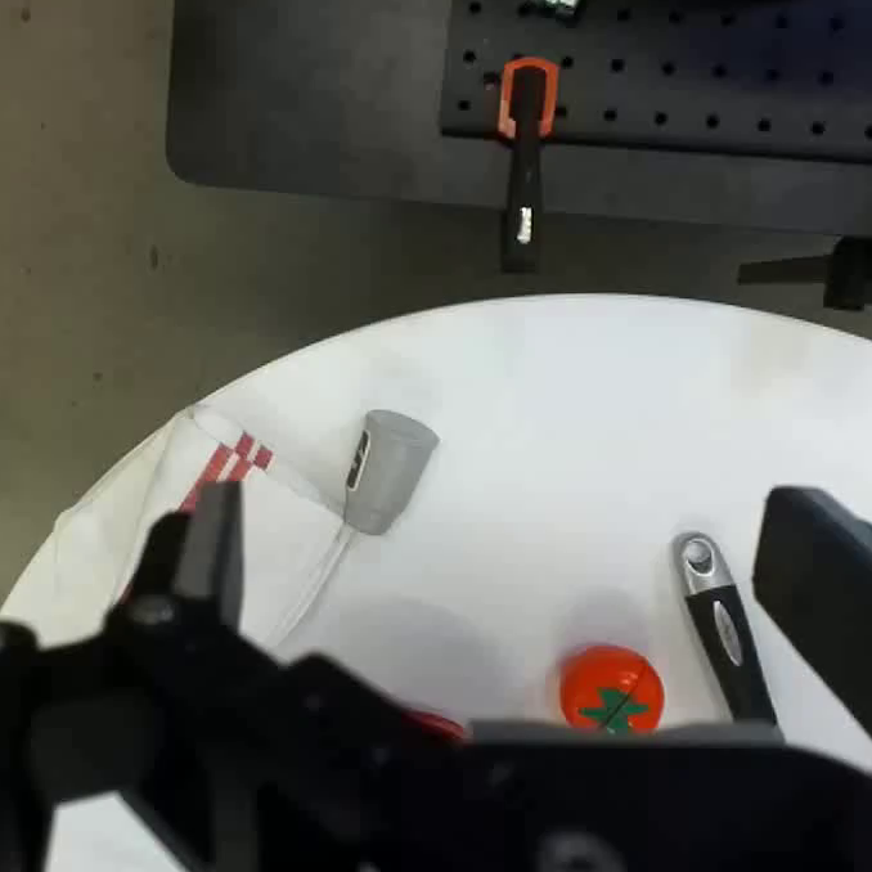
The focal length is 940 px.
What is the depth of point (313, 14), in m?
0.549
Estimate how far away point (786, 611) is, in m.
0.153
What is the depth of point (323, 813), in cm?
8.5
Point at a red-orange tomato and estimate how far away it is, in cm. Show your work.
Position in the image: (610, 688)
Edges: (558, 689), (663, 689)
Size in pixels = 663 - 558 = 105 px
True size: about 6.1 cm
Distance from the camera = focal length * true size / size in pixels = 940 * 6.1 / 105 = 54.6 cm
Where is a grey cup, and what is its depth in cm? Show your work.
Position in the image: (391, 466)
Edges: (357, 530), (408, 416)
Size in pixels = sqrt((408 - 357)^2 + (530 - 416)^2) = 125 px
True size: about 7.8 cm
Distance from the camera = focal length * true size / size in pixels = 940 * 7.8 / 125 = 58.7 cm
